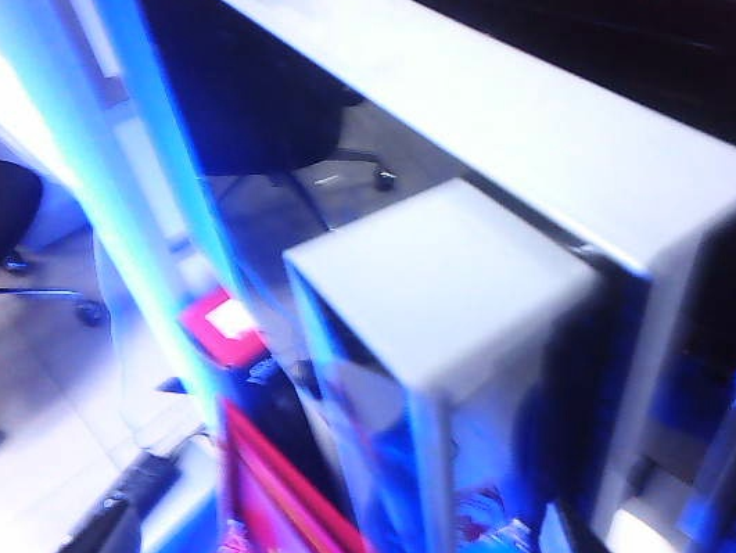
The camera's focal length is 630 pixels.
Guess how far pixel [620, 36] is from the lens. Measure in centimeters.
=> It's 20.0 cm away.
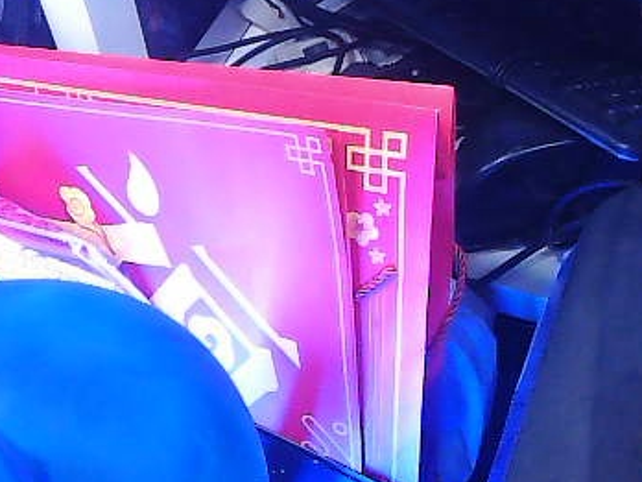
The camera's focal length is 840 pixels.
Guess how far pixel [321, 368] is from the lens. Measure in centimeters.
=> It's 54.0 cm away.
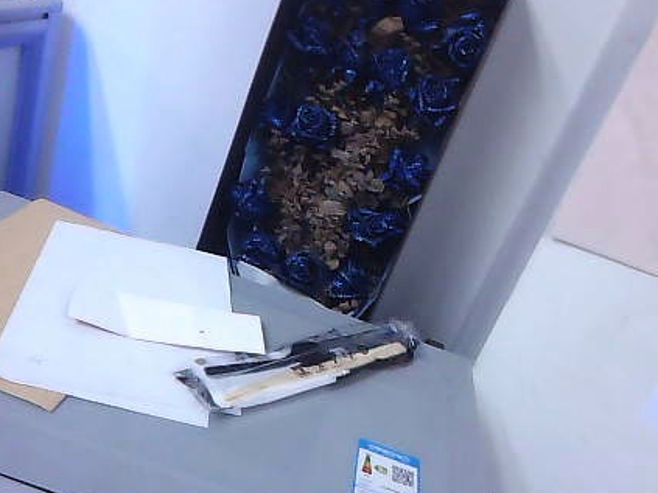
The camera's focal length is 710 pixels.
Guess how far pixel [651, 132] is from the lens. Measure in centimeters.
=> It's 60.3 cm away.
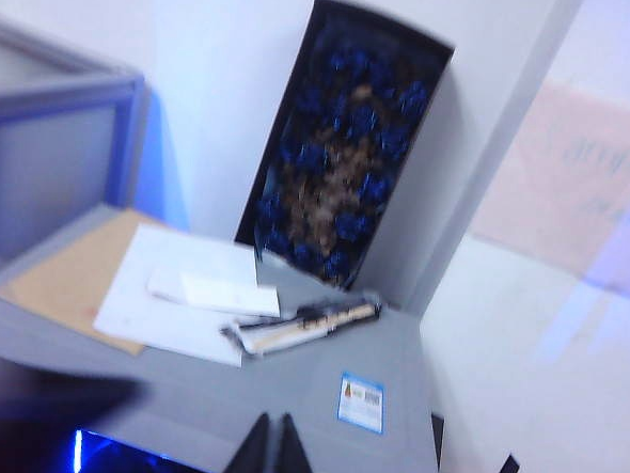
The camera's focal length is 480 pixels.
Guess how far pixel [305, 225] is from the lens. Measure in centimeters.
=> It's 77.4 cm away.
